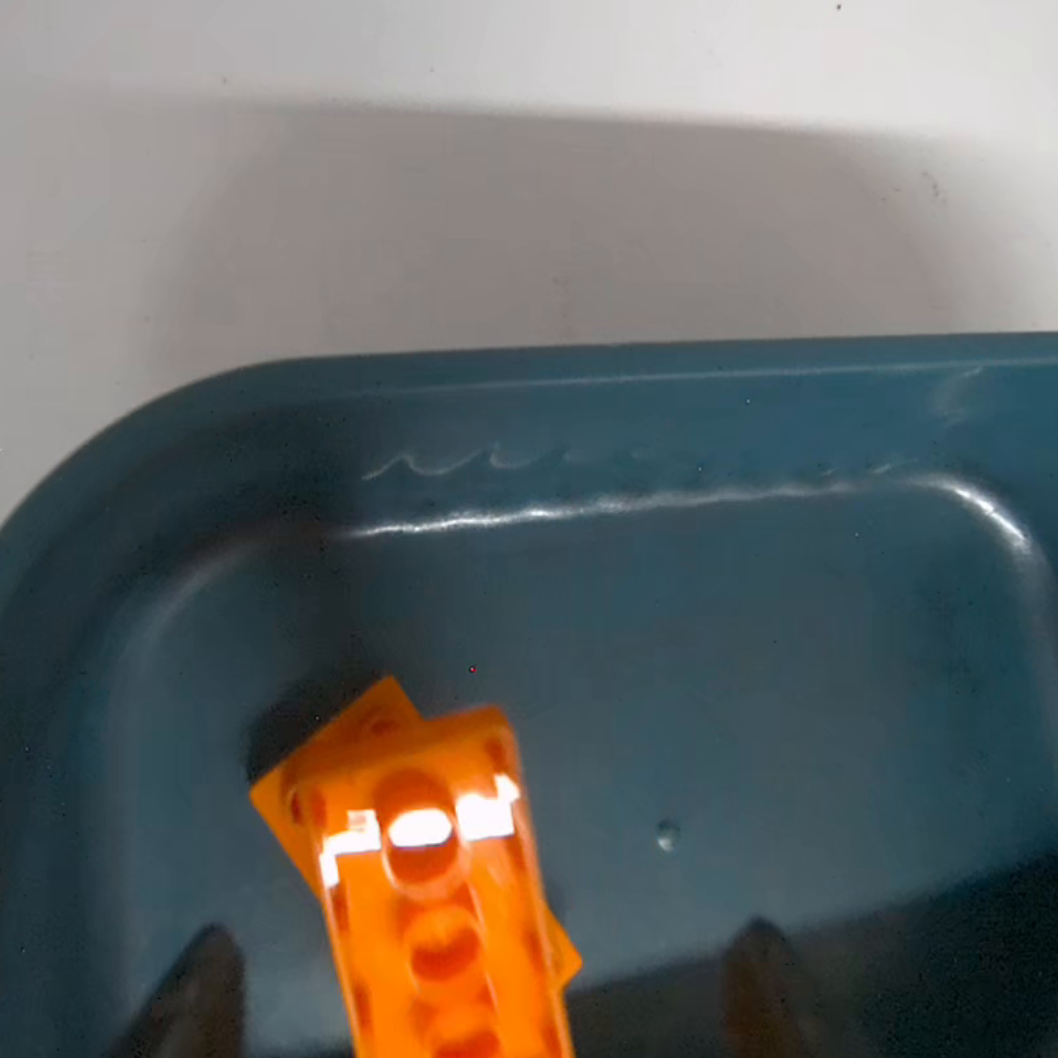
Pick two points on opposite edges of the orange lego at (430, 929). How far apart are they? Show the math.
True size: about 3.5 cm
Edges: (334, 962), (542, 892)
Size in pixels = sqrt((542 - 334)^2 + (962 - 892)^2) = 219 px
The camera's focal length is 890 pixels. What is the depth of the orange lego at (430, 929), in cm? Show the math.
Depth = focal length * true size / size in pixels = 890 * 3.5 / 219 = 14.2 cm
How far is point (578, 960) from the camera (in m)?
0.17
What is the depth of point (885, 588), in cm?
20.8
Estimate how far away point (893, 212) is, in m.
0.23
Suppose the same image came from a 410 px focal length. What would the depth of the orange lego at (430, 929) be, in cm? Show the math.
Depth = focal length * true size / size in pixels = 410 * 3.5 / 219 = 6.6 cm
